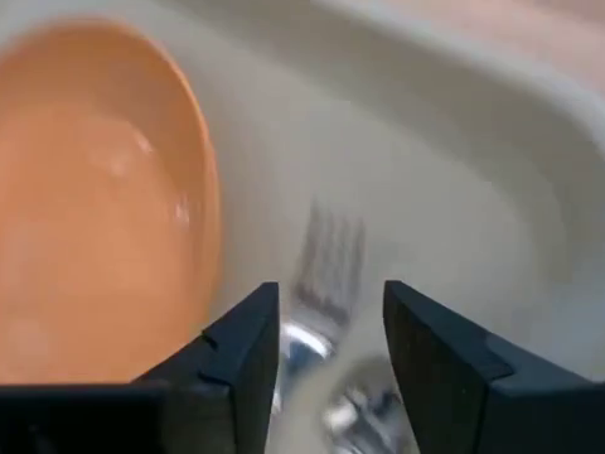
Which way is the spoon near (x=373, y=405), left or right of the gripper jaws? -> right
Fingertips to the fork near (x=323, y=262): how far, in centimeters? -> 6.8cm
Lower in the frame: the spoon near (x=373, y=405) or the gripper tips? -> the spoon near (x=373, y=405)
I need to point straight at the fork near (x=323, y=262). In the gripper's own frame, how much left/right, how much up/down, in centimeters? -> right by 0.1cm, then down by 2.0cm
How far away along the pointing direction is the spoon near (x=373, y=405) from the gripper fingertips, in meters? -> 0.028m
